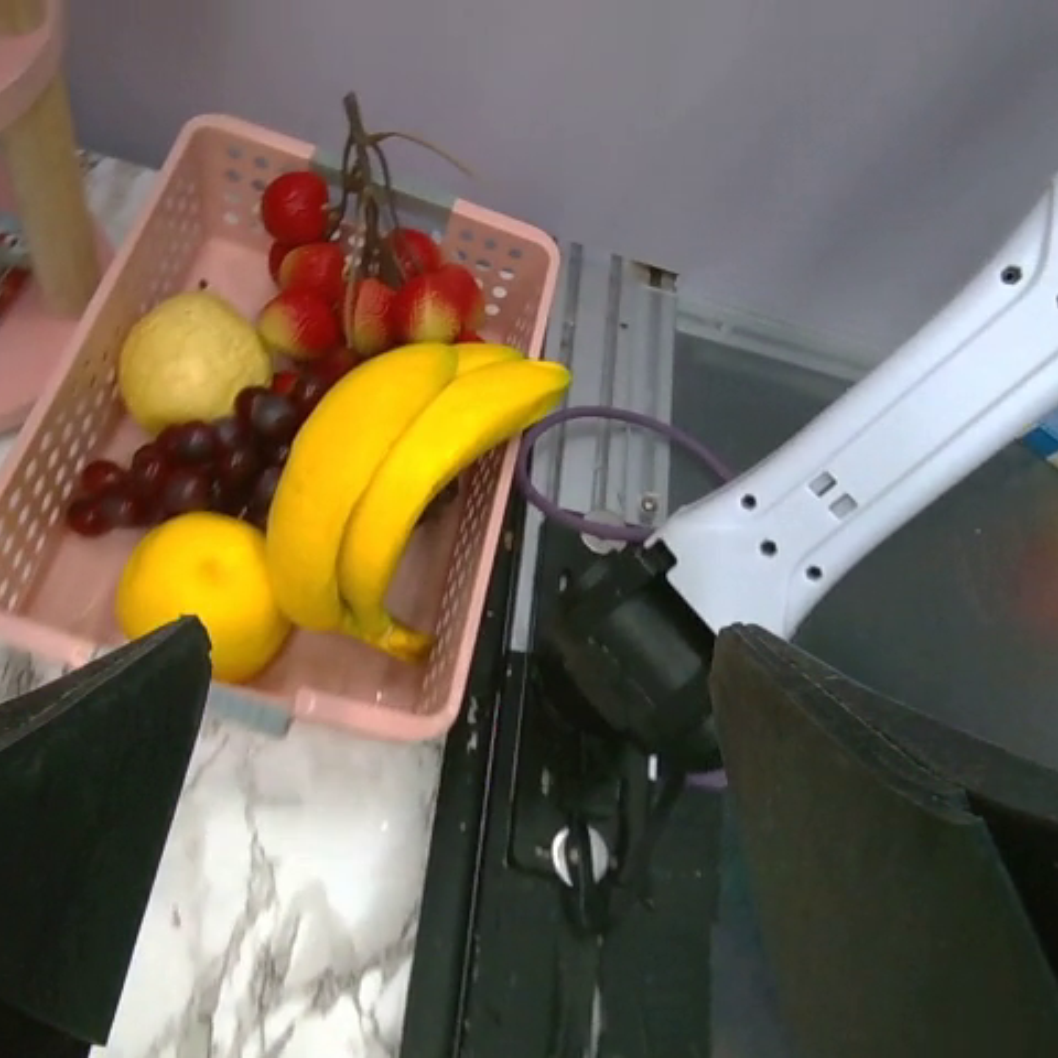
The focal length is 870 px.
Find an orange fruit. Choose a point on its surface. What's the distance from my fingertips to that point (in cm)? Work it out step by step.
Where the fingertips would meet: pixel (462, 648), depth ≈ 14.9 cm
Orange fruit: pixel (201, 563), depth ≈ 36.9 cm
Forward = object depth − fingertip depth = 36.9 − 14.9 = 22.0 cm
Right of the fingertips ≈ -12.1 cm
Down from the fingertips ≈ -0.9 cm
Straight-line distance = √(forward² + right² + down²) = √(22.0² + (-12.1)² + (-0.9)²) = 25.1 cm
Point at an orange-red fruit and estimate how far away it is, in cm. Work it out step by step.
Position in the image: (300, 329)
Edges: (258, 325), (338, 325)
Size in pixels = 338 − 258 = 80 px
Physical size ≈ 4.0 cm
Distance = focal length × physical size ÷ size in pixels = 870 × 4.0 ÷ 80 = 43.5 cm
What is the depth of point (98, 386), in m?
0.416
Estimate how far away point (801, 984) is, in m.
0.107
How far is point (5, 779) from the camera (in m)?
0.086
